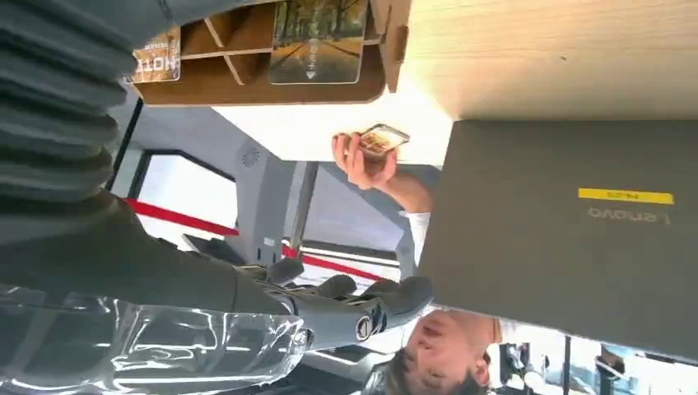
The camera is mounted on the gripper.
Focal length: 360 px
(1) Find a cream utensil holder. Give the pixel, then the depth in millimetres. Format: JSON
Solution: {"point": null, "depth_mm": null}
